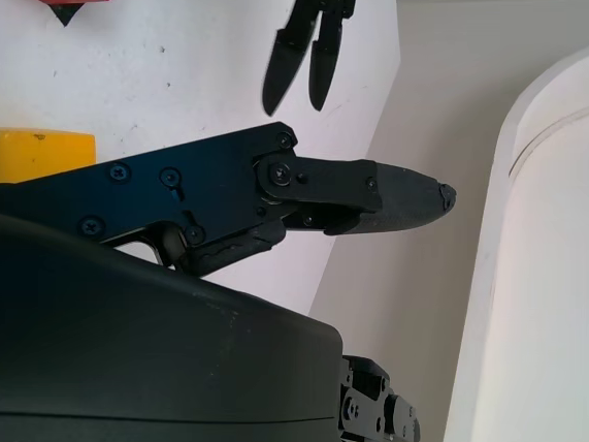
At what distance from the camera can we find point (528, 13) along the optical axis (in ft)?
4.076

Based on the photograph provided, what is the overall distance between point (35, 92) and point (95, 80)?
0.135ft

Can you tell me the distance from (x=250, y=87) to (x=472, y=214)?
78.9 cm

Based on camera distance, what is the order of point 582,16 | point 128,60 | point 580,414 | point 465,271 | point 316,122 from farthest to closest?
point 582,16
point 465,271
point 580,414
point 316,122
point 128,60

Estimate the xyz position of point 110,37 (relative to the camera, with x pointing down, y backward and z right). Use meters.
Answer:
(-0.122, -0.275, -0.122)

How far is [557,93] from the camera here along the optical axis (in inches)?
39.79

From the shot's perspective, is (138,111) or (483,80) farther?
(483,80)

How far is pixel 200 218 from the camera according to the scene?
0.083 metres

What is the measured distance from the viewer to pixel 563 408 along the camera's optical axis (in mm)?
757

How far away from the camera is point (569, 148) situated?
41.51 inches

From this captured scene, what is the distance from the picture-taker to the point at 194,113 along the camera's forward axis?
363 mm

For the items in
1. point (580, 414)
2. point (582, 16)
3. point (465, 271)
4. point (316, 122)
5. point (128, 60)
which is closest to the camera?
point (128, 60)

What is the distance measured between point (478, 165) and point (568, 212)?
24.8cm

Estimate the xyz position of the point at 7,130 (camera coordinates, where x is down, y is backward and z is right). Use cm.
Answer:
(-4.1, -19.1, -13.2)

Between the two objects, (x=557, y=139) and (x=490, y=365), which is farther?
(x=557, y=139)

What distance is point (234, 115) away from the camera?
416 millimetres

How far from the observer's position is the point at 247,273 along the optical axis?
1.678ft

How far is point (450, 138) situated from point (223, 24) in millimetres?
927

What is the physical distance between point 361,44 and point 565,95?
26.87 inches

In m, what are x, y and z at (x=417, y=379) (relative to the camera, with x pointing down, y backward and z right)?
(0.357, -0.895, 0.277)

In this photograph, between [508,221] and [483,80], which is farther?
[483,80]

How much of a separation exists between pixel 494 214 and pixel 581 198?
0.313 m

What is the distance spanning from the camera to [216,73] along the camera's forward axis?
0.379 m
